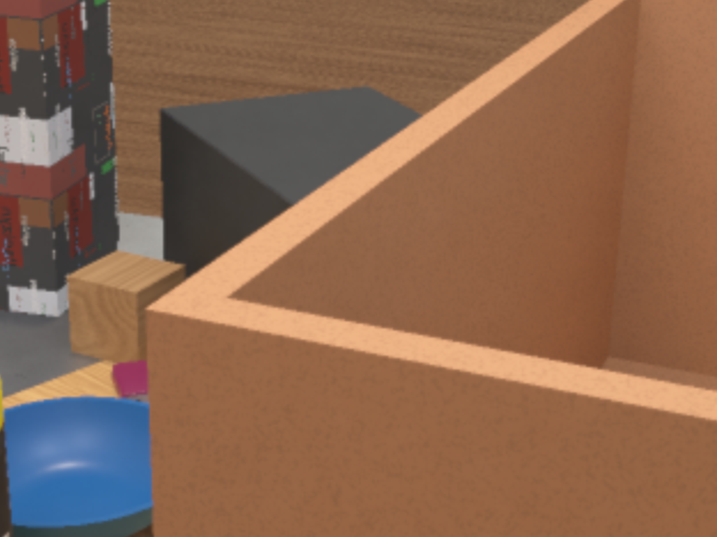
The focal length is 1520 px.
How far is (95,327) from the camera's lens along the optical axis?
668mm

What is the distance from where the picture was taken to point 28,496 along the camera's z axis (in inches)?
21.93

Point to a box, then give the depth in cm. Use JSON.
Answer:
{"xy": [3, 65], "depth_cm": 67.3}

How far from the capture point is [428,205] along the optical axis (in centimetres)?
41.2

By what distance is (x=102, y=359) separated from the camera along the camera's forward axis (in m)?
0.67

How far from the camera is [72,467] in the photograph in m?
0.57

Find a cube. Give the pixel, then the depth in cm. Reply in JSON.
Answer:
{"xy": [118, 304], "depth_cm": 65.7}

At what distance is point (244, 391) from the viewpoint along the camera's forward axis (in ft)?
0.98
